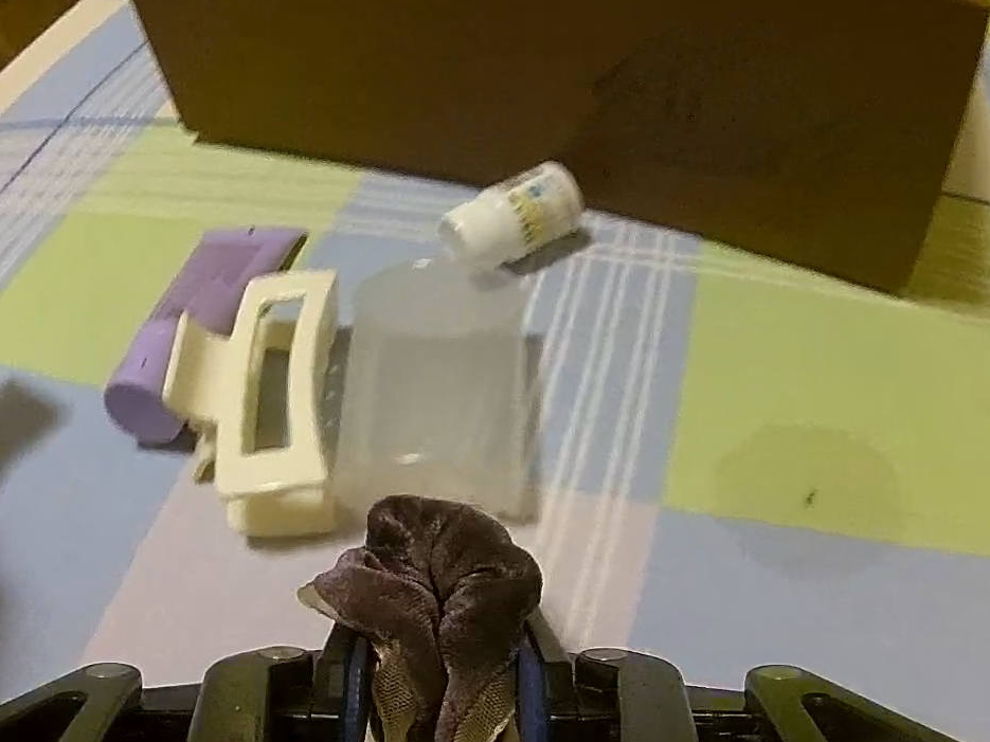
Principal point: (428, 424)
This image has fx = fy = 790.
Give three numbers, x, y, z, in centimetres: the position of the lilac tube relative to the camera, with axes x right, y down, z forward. (-7.2, -3.1, 23.2)
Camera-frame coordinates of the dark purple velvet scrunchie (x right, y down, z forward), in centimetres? (0.0, 2.8, 12.5)
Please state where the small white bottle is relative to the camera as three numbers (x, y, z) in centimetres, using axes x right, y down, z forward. (2.7, -7.1, 26.2)
